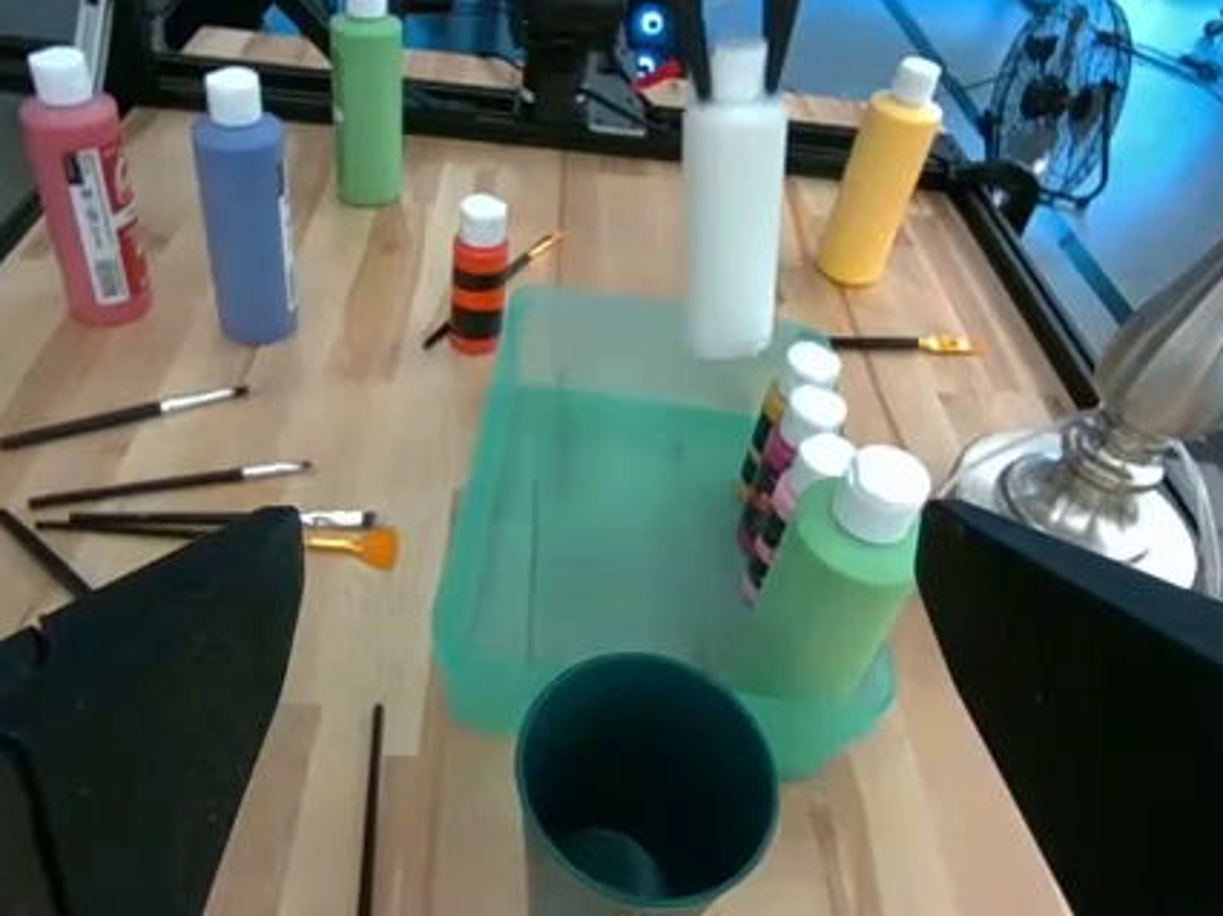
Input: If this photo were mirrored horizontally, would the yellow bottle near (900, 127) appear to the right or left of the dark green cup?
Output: Left.
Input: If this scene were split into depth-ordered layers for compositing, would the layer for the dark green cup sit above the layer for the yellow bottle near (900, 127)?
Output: Yes.
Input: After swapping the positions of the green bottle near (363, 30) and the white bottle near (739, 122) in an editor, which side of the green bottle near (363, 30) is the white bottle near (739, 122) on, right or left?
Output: Left.
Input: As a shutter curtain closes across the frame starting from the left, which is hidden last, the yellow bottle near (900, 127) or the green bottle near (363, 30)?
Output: The yellow bottle.
